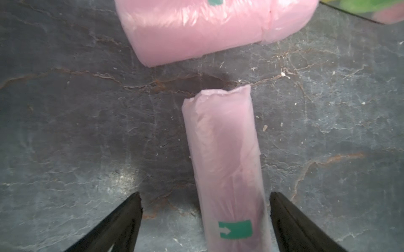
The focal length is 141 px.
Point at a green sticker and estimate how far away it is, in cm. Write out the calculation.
Position in the image: (234, 230)
Opposite edges: (219, 231), (252, 228)
Size in the image = sqrt((252 - 219)^2 + (231 - 228)^2) = 33 px
Real size ≈ 2.0 cm
Distance = focal length * real size / size in the image = 141 * 2.0 / 33 = 8.5 cm
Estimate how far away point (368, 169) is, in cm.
16.3
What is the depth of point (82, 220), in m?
0.105
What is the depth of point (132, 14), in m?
0.066
